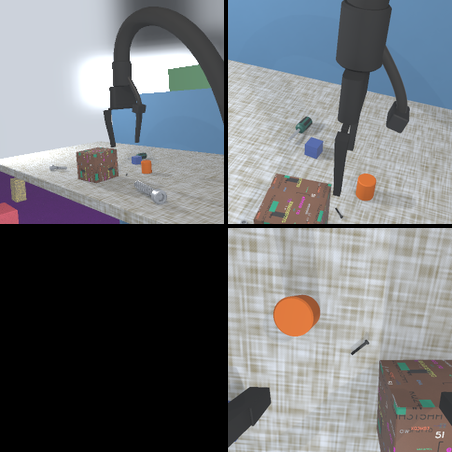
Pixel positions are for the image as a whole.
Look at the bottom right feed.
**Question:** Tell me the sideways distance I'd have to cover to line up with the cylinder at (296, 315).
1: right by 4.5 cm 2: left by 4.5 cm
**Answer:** 2: left by 4.5 cm

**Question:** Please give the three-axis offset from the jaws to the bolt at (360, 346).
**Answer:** right by 0.4 cm / up by 0.2 cm / forward by 8.8 cm

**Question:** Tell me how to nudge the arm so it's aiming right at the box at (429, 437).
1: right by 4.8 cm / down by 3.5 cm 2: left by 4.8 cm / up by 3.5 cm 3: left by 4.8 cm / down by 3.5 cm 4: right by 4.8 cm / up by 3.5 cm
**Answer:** 1: right by 4.8 cm / down by 3.5 cm

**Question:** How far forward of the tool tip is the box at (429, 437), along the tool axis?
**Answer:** 1.1 cm

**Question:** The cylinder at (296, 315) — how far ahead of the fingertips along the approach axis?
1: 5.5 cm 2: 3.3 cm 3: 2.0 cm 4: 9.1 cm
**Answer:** 1: 5.5 cm

